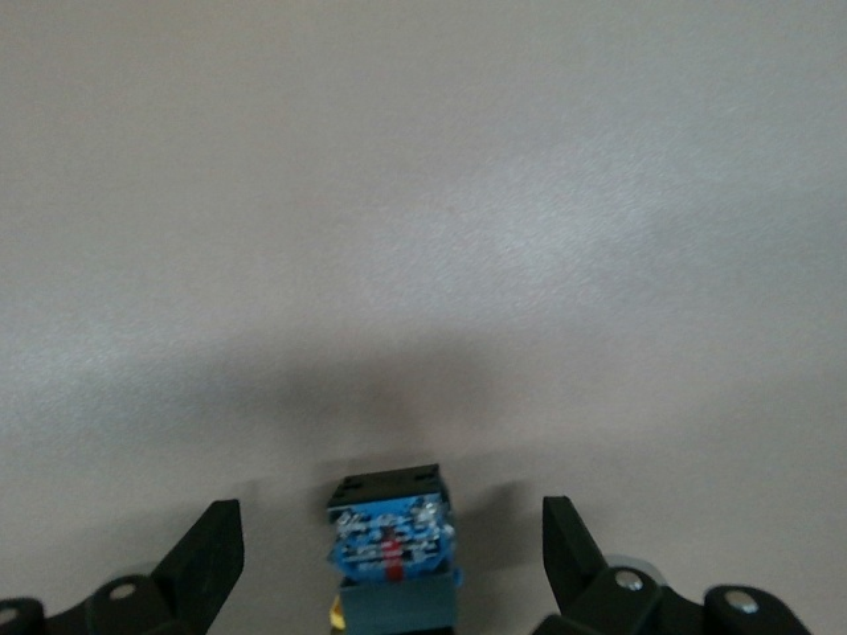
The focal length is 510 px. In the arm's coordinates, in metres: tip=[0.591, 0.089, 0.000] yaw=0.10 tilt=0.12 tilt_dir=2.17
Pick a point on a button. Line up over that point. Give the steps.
Button: at (392, 547)
Going straight down, the gripper lands at: (392, 505)
Error right in the image ≈ 0.003 m
Error up in the image ≈ -0.002 m
Image right, in the arm's axes = (cos(yaw), sin(yaw)) = (cos(0.10), sin(0.10)) = (0.995, 0.100)
Image up, in the arm's axes = (-sin(yaw), cos(yaw)) = (-0.100, 0.995)
Move = error right × image right + error up × image up = 0.003 × (0.995, 0.100) + (-0.002) × (-0.100, 0.995) = (0.003, -0.002) m
New position = tip + move = (0.591, 0.089) + (0.003, -0.002) = (0.594, 0.087) m
Distance to move = √(0.003² + (-0.002)²) = 0.004 m
Lined up to begin with (within 0.02 m)? 0.004 < 0.02, so yes
